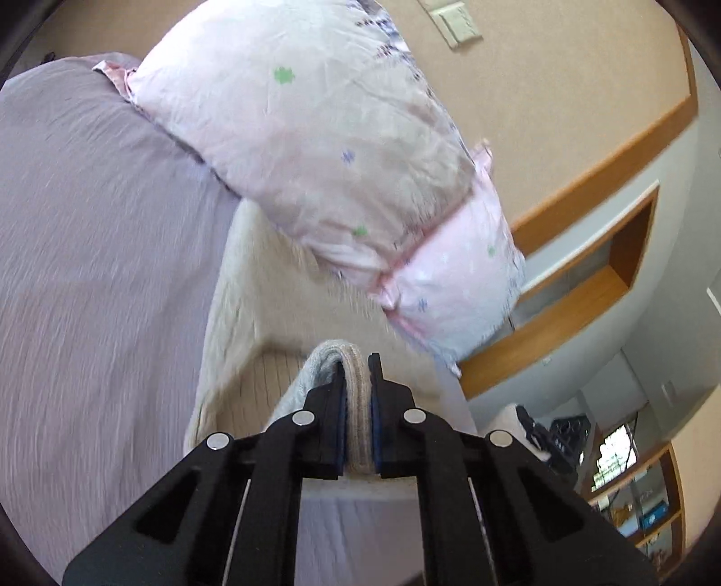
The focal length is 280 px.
> Which is farther from the spot the photo was taken from, the surface at (440, 61) or the surface at (254, 218)?
That would be the surface at (440, 61).
> Depth-wise, how much farther is the surface at (534, 322) than the surface at (347, 324), in centimeters?
The surface at (534, 322) sits 134.0 cm further back.
> How far back from the lens is the surface at (380, 137), in centimeters?
That's 33.0 cm.
> depth of the surface at (363, 169)
I need it in centimeters.
Roughly 34.5 cm.
> In this picture, how far from the camera is the surface at (452, 409), in centimeters?
62.0 cm, roughly.
> In the actual world, the surface at (347, 324) is how far from the surface at (452, 409), in centimeters?
My estimate is 41.8 cm.
